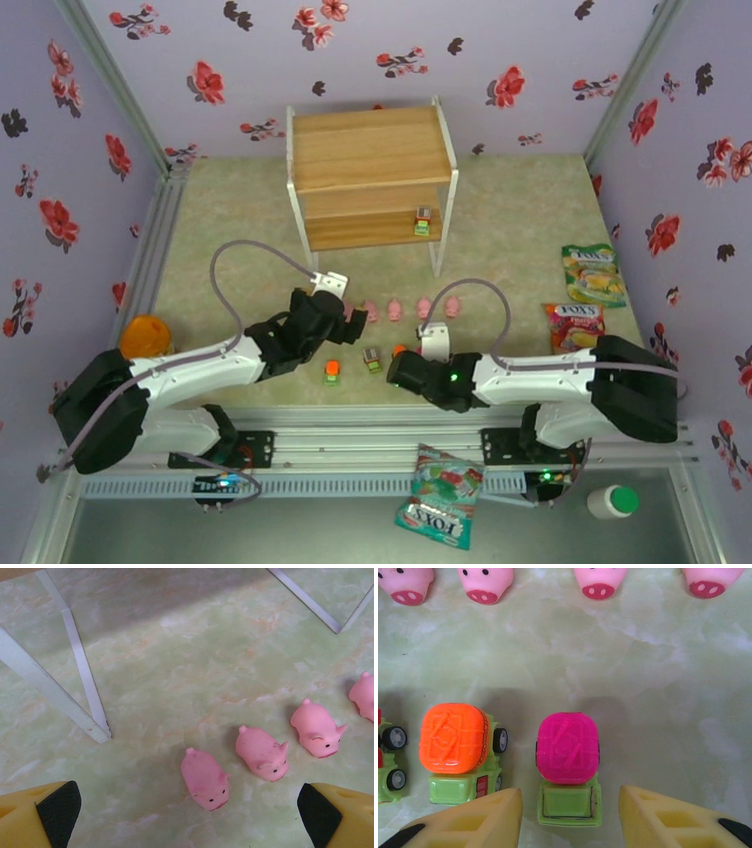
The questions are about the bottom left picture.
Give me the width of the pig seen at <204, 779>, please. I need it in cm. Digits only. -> 3.0
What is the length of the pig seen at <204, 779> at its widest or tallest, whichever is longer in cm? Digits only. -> 4.5
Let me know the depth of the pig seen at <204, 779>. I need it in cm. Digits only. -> 17.1
